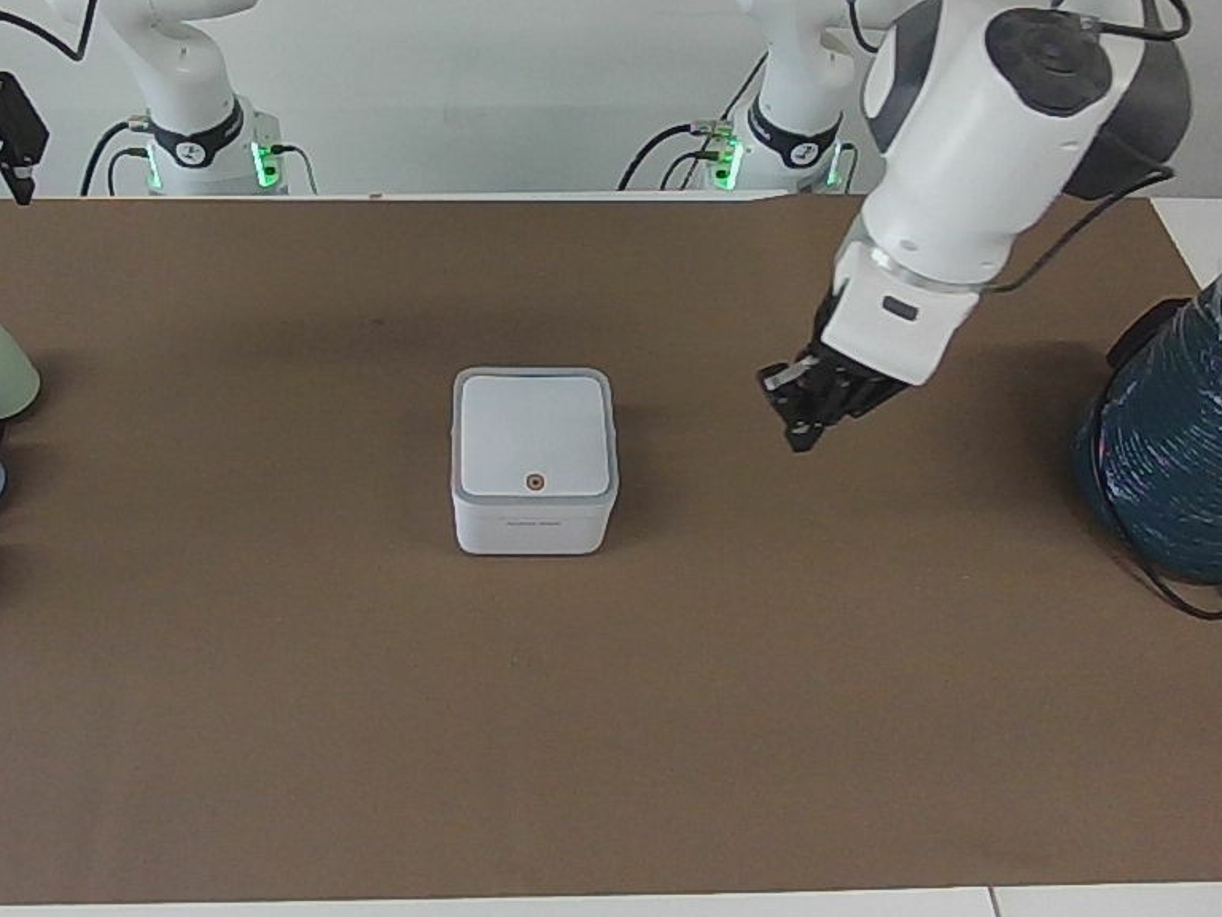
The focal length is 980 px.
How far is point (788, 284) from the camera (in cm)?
116.7
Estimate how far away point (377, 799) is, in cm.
82.0
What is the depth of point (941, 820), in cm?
81.8
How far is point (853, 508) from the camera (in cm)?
99.1
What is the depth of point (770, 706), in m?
0.874
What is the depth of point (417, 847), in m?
0.799
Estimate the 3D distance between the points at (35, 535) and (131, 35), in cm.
58.8
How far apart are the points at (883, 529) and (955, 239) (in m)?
0.500
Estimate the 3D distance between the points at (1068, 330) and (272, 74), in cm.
139.8
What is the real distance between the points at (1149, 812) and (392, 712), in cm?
65.3
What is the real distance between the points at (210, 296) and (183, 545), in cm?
32.1
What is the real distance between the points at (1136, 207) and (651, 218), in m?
0.625
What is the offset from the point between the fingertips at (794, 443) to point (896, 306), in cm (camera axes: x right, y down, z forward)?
-0.1, -9.2, -20.5
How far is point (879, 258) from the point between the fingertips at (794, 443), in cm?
22.9
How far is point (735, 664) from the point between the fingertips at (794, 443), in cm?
24.1
